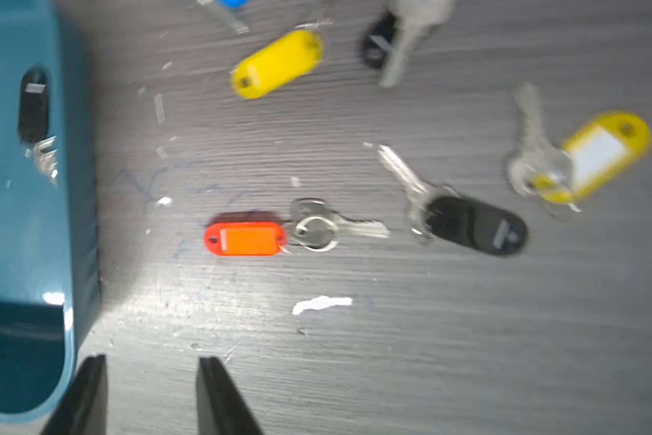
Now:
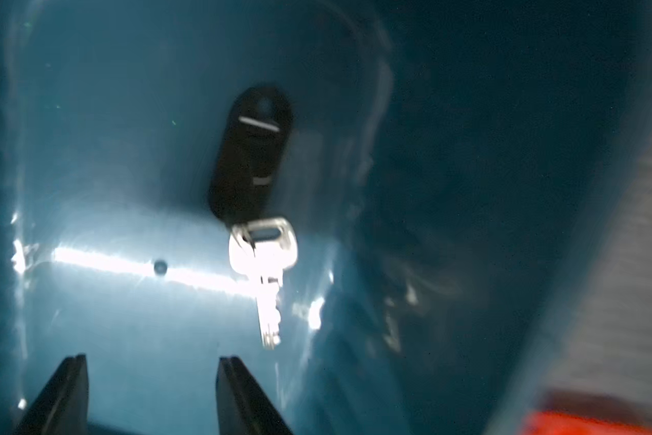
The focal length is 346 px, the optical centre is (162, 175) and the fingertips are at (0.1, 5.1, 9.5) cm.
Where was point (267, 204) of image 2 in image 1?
[48, 129]
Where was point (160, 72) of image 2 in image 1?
out of view
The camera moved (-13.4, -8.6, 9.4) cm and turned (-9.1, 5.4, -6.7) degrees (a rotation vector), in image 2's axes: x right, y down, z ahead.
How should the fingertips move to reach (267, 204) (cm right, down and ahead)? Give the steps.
Same point in image 1: (48, 129)
Lens distortion: small
Without the rotation = (48, 129) rotated by (9.1, -5.4, 6.7) degrees = (15, 52)
Disparity in x = 15 - 267 = -252 px
Pixels from centre = 15 - 162 = -147 px
Depth = (focal length * move right - pixels from centre * move ahead) / disparity = (346 * (-13.4) - (-147) * 9.4) / (-252) = (-4636.4 - (-1381.8)) / (-252) = -3254.6 / (-252) = 12.9 cm
Right of the camera = (x - centre x) * depth / focal length = (267 - 162) * 12.9 / 346 = 3.9 cm
Down from the camera = (y - centre y) * depth / focal length = (204 - 175) * 12.9 / 346 = 1.1 cm
Offset = (right, down, depth) - fingertips = (3.9, 1.1, 12.9) - (0.1, 5.1, 9.5) = (3.8, -4.0, 3.4) cm
Between the fingers? no
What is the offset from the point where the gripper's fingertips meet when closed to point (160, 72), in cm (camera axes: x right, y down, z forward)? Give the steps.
Same point in image 1: out of view, so can't triangulate
Estimated depth ≈ 12.3 cm
Right of the camera ≈ -0.1 cm
Down from the camera ≈ -3.4 cm
Offset = (right, down, depth) - fingertips = (-0.1, -3.4, 12.3) - (0.1, 5.1, 9.5) = (-0.2, -8.5, 2.8) cm
Between the fingers? no
